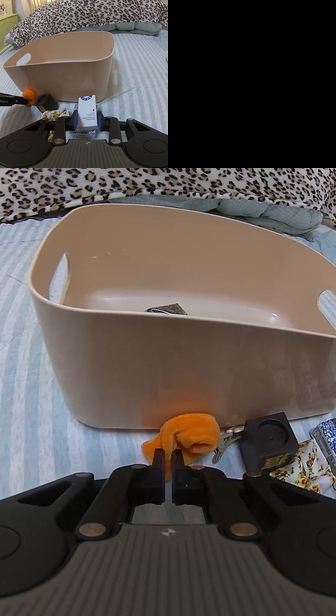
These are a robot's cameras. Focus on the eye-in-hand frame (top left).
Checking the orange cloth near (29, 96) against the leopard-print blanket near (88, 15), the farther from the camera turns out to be the leopard-print blanket.
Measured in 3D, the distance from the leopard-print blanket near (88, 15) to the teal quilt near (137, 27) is 36.6 cm.
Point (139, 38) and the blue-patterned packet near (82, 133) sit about 60.8 cm from each other.
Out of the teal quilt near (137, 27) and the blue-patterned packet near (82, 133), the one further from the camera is the teal quilt.
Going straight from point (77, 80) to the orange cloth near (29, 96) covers 13.9 cm.
